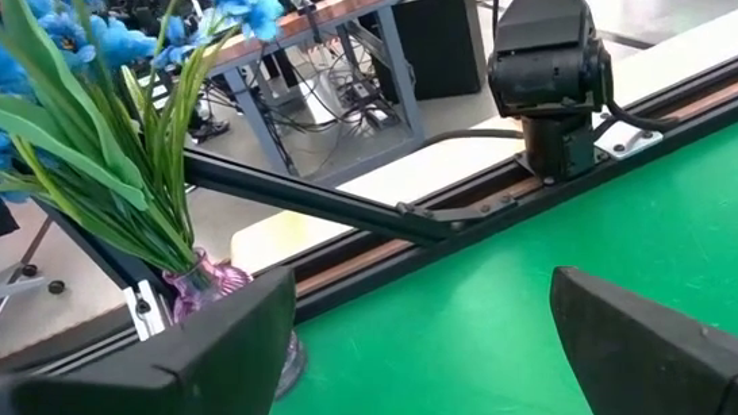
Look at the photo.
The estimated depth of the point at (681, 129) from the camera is 0.405 m.
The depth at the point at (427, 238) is 0.384 m.
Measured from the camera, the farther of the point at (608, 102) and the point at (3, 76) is the point at (608, 102).
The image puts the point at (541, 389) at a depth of 0.280 m.
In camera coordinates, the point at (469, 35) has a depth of 2.333 m.
